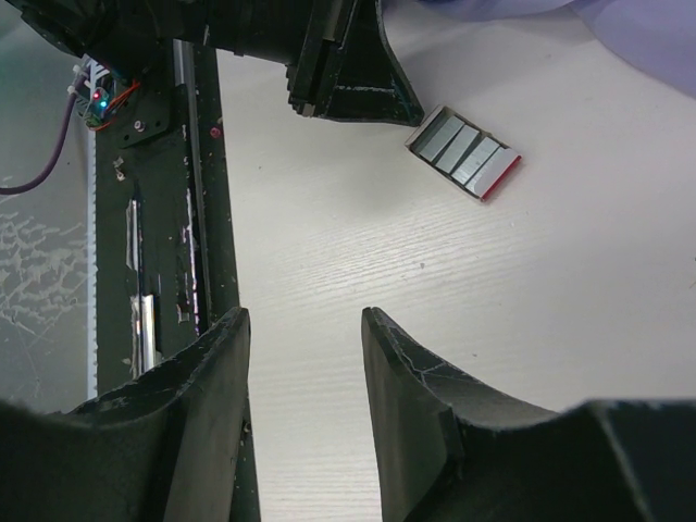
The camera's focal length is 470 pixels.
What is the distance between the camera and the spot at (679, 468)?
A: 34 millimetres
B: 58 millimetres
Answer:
A: 34 millimetres
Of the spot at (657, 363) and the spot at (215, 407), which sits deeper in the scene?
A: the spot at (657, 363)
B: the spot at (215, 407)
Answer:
A: the spot at (657, 363)
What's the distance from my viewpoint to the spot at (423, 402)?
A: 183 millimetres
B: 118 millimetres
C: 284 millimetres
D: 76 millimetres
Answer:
D: 76 millimetres
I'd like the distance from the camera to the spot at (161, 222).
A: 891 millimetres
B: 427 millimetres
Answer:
B: 427 millimetres
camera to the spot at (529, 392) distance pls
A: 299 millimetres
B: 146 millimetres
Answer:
A: 299 millimetres
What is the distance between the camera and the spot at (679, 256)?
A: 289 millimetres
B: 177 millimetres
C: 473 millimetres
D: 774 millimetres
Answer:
A: 289 millimetres
